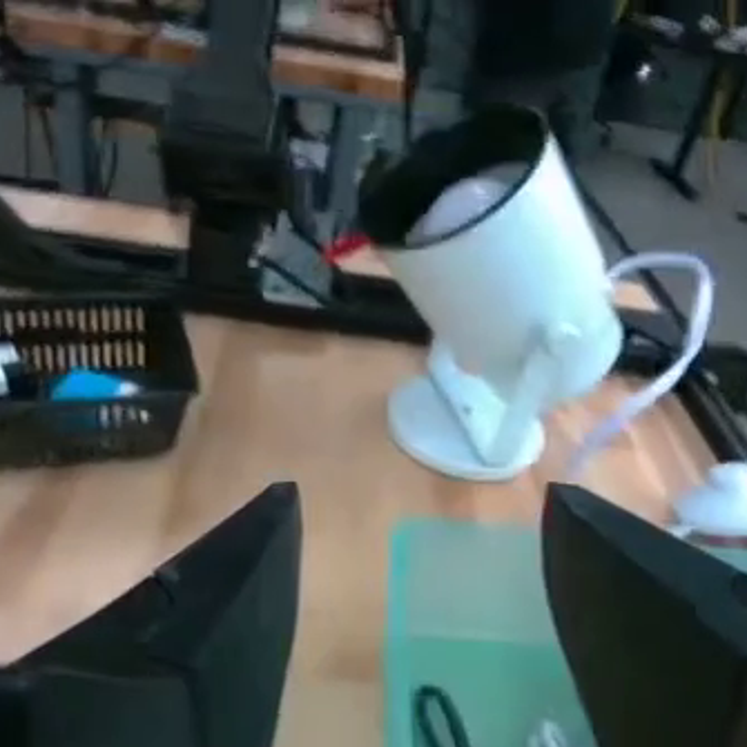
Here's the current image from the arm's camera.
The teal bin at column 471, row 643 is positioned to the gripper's right.
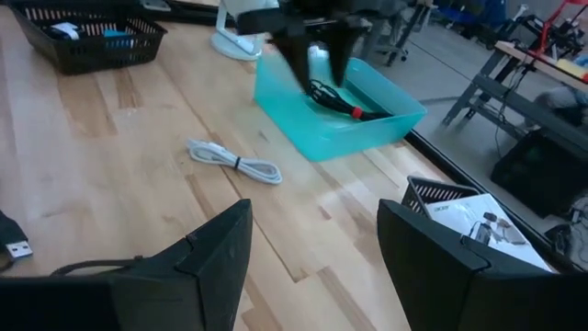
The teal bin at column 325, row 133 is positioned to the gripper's right.
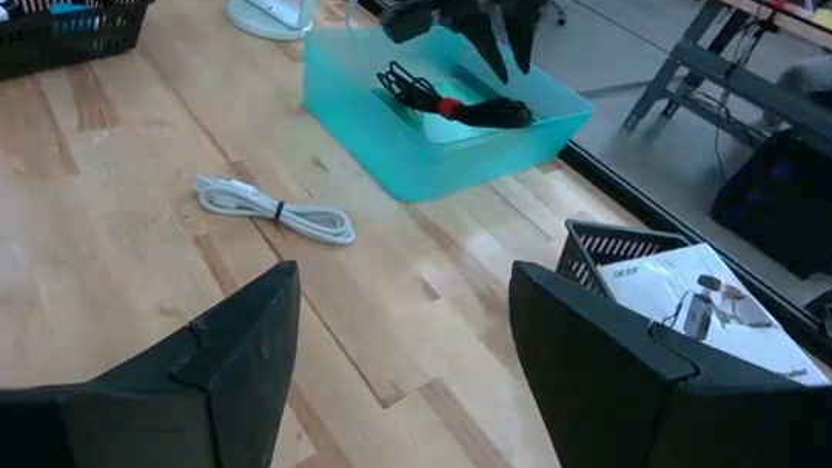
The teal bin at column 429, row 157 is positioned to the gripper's right.
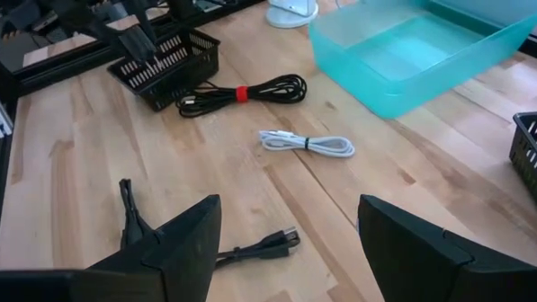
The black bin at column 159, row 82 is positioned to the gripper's left.
